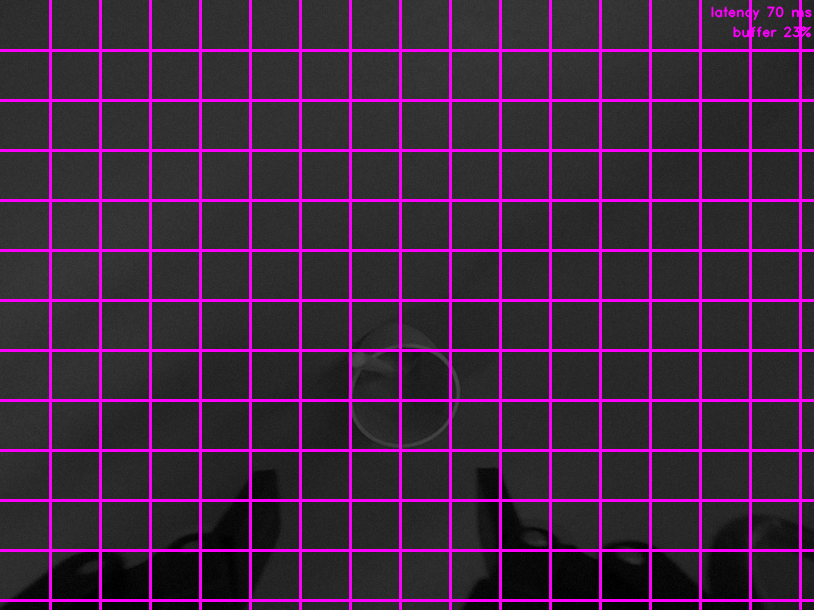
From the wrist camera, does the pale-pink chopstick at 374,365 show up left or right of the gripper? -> left
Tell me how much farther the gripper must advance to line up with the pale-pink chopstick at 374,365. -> approximately 16.9 centimeters
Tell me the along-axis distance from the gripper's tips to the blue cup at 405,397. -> approximately 24.7 centimeters
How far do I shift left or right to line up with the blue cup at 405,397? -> 0.9 centimeters to the right
